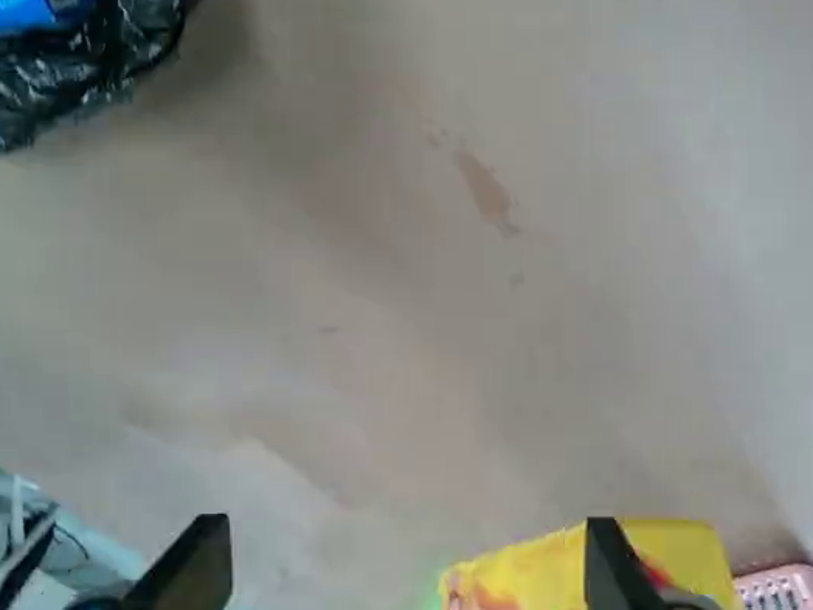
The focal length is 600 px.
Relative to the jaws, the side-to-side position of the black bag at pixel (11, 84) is 28.3cm left.
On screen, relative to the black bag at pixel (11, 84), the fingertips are lower.
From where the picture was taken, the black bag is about 39.7cm away.
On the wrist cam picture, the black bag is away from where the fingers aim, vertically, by 18.2cm up.
